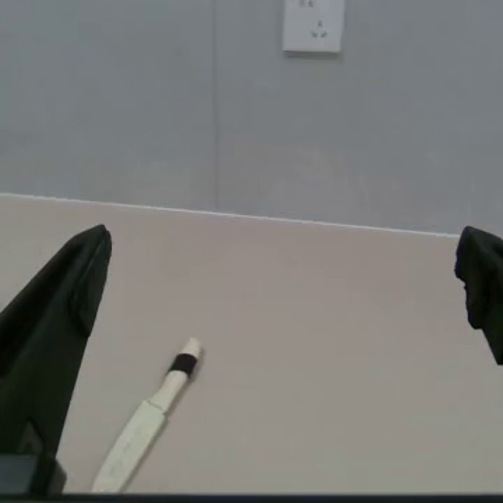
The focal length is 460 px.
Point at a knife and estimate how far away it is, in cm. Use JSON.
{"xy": [152, 411], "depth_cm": 38.5}
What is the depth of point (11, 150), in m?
0.873
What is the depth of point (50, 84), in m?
0.786
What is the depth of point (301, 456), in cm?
36.3
